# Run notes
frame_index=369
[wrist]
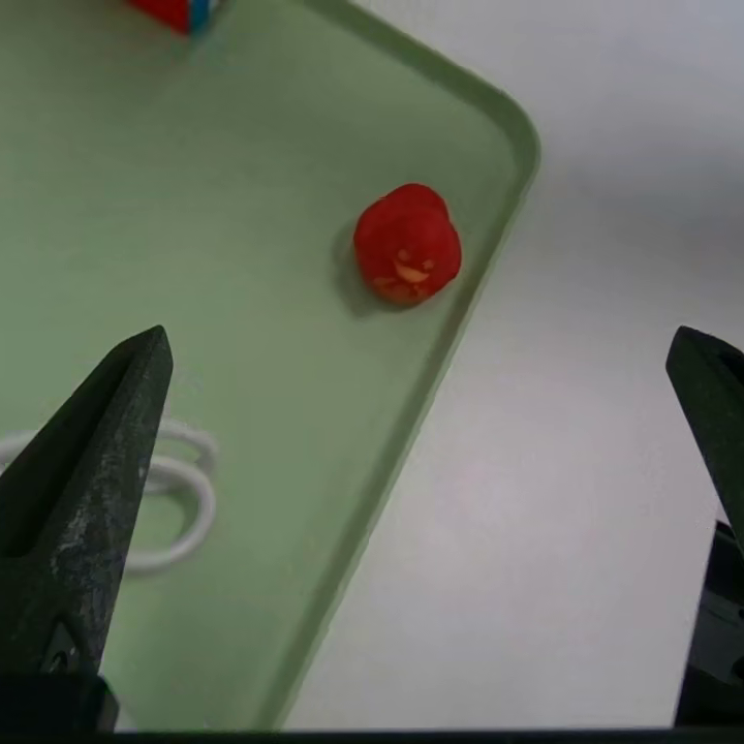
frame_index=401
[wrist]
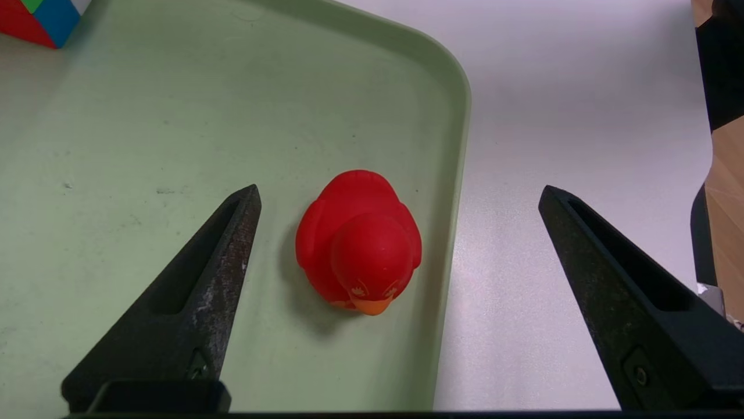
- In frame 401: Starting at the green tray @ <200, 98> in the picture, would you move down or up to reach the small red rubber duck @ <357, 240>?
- down
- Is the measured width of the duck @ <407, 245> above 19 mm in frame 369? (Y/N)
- Y
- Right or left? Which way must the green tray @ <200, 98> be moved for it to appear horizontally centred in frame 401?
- right
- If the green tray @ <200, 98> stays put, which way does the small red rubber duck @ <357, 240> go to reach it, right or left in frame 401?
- left
